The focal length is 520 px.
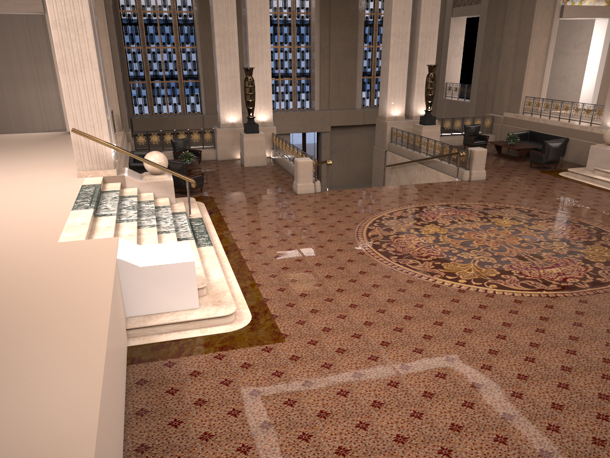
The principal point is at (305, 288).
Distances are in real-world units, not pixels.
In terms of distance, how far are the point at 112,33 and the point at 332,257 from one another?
1092cm

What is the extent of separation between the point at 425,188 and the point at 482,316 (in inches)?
282

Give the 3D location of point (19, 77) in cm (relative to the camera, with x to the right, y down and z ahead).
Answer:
(-1150, -853, 2114)

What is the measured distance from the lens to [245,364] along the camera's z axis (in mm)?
5957

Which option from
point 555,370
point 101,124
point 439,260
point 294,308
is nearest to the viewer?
point 555,370

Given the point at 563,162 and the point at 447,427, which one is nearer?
the point at 447,427

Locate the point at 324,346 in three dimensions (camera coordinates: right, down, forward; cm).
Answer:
(23, 68, 632)

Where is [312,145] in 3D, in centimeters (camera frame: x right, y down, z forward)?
(36, -685, 2508)

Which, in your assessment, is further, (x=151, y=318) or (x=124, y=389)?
(x=151, y=318)

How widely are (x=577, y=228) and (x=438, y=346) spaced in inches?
233

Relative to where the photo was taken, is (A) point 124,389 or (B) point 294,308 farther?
(B) point 294,308

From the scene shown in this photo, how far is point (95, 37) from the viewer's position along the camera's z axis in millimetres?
9873

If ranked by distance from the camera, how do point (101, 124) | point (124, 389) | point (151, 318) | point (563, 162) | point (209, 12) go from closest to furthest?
point (124, 389) < point (151, 318) < point (101, 124) < point (563, 162) < point (209, 12)

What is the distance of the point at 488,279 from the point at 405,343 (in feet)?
8.28

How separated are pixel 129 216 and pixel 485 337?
6.02m

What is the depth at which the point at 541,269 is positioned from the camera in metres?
8.50

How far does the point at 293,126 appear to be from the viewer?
78.5 feet

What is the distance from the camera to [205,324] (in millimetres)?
6752

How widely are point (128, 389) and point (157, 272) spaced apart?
64.8 inches

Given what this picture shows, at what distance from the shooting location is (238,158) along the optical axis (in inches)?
678

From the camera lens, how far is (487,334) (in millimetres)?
6541

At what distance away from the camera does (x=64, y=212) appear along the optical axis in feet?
26.8

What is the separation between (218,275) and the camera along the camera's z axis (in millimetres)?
7930
